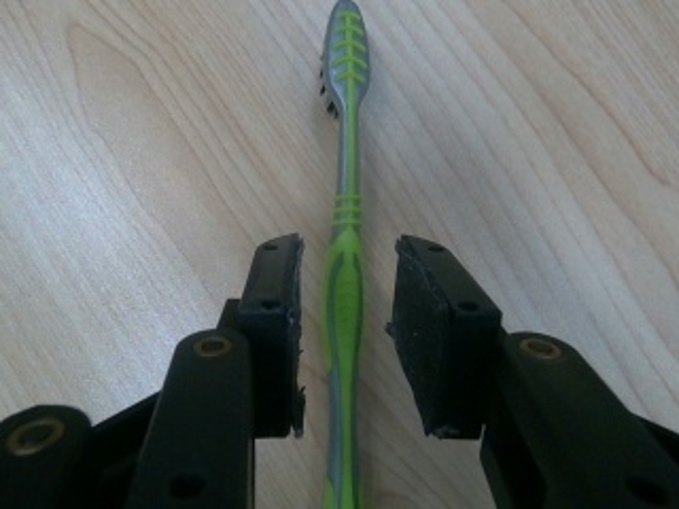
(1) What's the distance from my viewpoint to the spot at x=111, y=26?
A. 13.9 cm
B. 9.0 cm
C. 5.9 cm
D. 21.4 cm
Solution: A
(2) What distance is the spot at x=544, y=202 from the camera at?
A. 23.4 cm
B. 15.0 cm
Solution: B
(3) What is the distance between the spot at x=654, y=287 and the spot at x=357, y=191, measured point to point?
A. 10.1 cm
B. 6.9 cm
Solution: A
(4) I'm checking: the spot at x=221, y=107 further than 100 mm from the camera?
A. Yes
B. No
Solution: A
